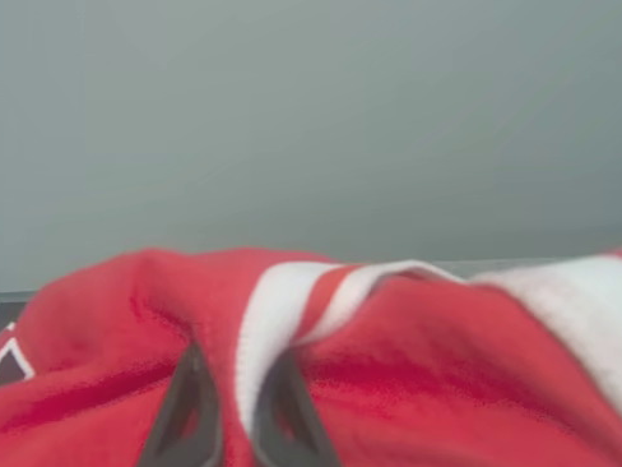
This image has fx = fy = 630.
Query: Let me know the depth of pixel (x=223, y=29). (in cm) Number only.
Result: 54.2
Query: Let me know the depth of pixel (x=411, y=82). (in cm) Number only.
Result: 56.9
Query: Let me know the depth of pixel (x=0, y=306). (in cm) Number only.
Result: 78.7
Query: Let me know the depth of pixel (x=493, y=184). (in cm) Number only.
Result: 63.8
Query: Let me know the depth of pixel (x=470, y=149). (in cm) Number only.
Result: 61.2
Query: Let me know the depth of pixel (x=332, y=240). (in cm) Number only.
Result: 69.4
